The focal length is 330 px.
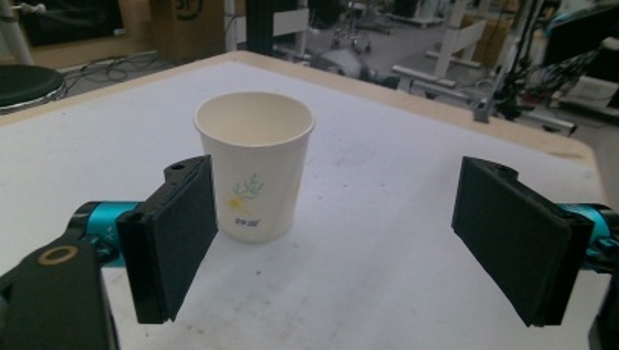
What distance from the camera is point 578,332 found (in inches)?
7.35

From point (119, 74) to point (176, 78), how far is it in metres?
2.082

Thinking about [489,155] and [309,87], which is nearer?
[489,155]

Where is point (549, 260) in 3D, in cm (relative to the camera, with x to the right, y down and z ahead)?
(4.8, 1.7, 6.6)

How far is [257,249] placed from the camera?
0.216 m

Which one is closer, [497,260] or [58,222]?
[497,260]

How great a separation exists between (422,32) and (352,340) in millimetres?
4532

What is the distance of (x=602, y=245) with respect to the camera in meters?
0.067

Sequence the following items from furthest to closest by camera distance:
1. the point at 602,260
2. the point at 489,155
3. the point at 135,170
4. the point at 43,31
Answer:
the point at 43,31 > the point at 489,155 > the point at 135,170 > the point at 602,260

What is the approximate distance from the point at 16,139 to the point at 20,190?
87 mm

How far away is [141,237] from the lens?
6.4 centimetres

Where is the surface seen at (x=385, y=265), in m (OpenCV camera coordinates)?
(0.049, 0.058, 0.215)

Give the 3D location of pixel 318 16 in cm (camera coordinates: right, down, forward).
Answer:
(10.3, -184.0, 381.7)

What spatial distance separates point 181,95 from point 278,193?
274 millimetres

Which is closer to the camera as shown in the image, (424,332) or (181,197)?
(181,197)

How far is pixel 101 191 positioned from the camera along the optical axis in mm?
249

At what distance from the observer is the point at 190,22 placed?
2277 mm

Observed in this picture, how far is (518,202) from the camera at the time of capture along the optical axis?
77 mm

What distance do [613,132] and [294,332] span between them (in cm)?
262.9

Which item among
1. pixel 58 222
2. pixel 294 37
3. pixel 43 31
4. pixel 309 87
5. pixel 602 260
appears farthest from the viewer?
pixel 294 37

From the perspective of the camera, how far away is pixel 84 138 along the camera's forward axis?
30.7 cm

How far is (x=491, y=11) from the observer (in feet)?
10.364

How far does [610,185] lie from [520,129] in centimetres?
151.1
